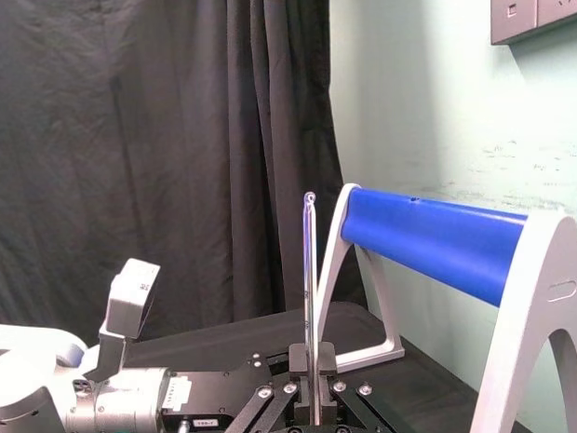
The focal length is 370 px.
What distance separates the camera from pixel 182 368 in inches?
23.01

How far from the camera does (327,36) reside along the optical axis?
977mm

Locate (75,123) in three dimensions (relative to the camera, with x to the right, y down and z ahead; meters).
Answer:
(-0.658, -0.288, 1.131)

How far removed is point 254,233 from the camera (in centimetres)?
100.3

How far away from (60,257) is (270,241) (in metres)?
0.725

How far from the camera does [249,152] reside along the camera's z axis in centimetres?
98.4

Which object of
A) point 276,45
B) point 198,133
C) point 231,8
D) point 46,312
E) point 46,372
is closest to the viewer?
point 46,372

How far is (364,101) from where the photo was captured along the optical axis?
1153 mm

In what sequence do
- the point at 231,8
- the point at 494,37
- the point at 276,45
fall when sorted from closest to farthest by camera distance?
the point at 494,37 < the point at 276,45 < the point at 231,8

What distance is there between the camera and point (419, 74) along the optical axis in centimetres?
89.5

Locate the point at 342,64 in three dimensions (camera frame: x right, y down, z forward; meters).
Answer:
(0.183, -0.519, 1.256)

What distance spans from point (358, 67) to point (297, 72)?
327mm

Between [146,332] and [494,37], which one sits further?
[146,332]

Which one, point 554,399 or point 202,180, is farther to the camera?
point 202,180

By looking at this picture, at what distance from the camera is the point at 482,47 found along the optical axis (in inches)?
27.99

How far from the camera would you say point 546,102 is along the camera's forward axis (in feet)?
1.985

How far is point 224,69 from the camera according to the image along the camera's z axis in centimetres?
104.1

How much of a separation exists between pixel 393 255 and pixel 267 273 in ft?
2.197

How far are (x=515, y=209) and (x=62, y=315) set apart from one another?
1.357 m

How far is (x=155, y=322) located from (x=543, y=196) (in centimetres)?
114.2

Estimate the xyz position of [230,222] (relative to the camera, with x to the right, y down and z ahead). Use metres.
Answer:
(-0.171, 0.017, 1.079)

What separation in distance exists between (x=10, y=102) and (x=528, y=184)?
1397mm
